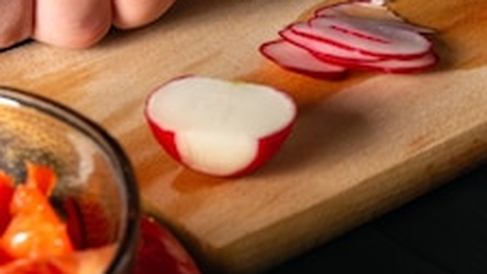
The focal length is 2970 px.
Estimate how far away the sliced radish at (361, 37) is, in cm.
92.8
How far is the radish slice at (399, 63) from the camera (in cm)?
91.8
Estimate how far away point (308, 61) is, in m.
0.92
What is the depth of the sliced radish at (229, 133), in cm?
86.3
